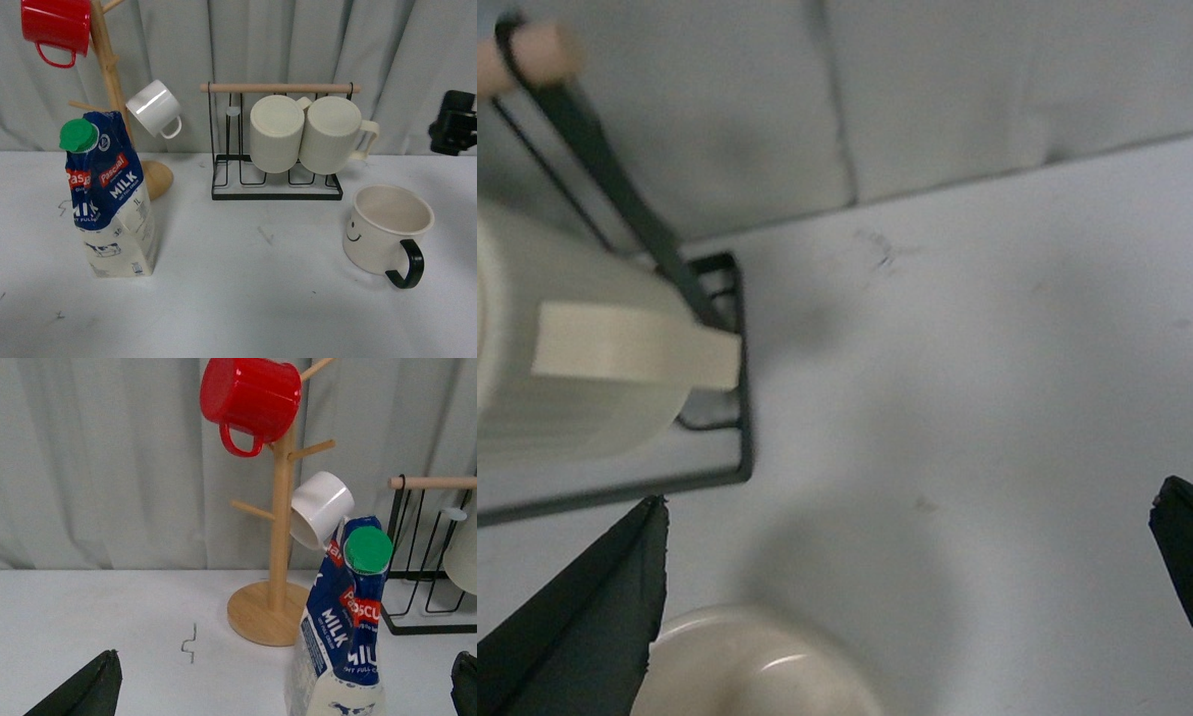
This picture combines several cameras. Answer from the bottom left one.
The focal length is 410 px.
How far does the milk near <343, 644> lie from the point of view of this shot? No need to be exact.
29 cm

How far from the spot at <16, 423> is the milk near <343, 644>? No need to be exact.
45 cm

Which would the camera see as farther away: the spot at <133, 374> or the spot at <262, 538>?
the spot at <262, 538>

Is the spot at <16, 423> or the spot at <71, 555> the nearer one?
the spot at <16, 423>

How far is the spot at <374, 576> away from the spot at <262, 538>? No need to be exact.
31 cm

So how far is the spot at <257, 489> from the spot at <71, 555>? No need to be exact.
30 cm

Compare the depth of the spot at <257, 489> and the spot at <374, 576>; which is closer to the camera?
the spot at <374, 576>

